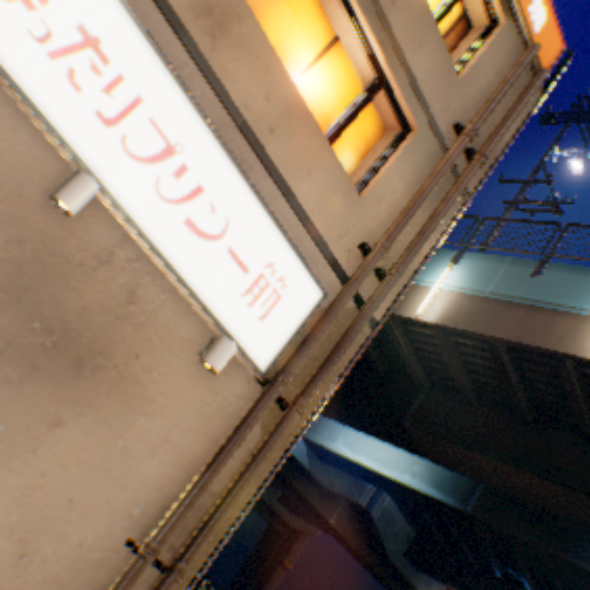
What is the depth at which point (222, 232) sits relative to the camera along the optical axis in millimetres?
8093

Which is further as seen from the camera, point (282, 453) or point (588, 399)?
point (588, 399)

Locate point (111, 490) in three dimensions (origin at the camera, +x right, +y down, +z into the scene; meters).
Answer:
(-2.12, 2.26, 7.95)

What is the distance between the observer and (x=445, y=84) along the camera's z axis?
1071 centimetres

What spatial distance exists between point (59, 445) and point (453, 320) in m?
11.6

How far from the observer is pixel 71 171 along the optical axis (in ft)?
23.1

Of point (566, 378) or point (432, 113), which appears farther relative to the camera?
point (566, 378)

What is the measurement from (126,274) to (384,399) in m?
14.6

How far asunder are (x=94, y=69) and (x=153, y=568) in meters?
5.95

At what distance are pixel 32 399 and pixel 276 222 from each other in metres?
3.55

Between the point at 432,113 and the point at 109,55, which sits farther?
the point at 432,113

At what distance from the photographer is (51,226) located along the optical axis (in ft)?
23.0

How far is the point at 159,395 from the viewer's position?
8167mm

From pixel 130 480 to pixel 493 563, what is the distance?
1109 inches

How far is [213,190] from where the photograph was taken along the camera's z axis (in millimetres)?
7923

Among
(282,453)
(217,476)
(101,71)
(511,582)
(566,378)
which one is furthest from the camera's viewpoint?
(511,582)

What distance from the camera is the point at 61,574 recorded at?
7719mm

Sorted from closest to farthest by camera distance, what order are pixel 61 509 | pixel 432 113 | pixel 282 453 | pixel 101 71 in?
pixel 101 71 < pixel 61 509 < pixel 282 453 < pixel 432 113

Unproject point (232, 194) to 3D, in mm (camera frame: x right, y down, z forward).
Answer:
(-741, -1237, 8101)

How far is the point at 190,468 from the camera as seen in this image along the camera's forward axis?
8.64 meters

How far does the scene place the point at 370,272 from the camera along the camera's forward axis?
31.8ft

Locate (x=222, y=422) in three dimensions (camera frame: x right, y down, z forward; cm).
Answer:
(-93, 164, 884)

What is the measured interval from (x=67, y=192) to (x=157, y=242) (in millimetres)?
1218
